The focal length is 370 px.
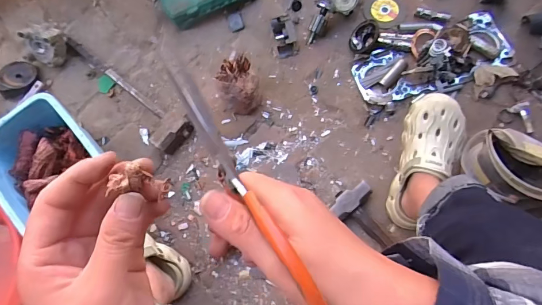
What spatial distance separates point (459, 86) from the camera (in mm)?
764

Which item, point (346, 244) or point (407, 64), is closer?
point (346, 244)

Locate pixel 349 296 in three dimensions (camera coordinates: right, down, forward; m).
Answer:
(0.044, 0.080, 0.205)

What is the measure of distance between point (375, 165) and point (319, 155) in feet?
0.382

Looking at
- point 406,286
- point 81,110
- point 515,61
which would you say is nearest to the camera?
point 406,286

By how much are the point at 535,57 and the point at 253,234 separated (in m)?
0.795

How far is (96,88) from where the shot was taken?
88.1 centimetres

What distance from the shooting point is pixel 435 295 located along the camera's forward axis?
205 mm

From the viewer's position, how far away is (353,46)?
0.821m

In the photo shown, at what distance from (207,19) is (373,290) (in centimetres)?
83.3

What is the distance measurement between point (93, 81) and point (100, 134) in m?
0.130

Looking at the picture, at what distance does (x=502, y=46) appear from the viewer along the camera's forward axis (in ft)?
2.498

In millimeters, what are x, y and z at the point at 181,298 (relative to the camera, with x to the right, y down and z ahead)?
(-182, 299, 757)

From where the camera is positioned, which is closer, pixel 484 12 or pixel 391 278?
pixel 391 278

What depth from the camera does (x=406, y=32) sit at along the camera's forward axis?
0.802 metres

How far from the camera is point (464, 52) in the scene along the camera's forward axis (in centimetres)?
75.9

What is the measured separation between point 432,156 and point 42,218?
594 millimetres

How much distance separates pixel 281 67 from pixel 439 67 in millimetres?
334

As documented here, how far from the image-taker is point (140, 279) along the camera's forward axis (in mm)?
248

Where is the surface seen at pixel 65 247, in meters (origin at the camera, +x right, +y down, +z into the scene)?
(-0.120, 0.056, 0.218)

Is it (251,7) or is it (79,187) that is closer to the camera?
(79,187)

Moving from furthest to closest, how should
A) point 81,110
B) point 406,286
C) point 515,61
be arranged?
point 81,110
point 515,61
point 406,286

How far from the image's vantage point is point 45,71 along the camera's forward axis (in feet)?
3.004
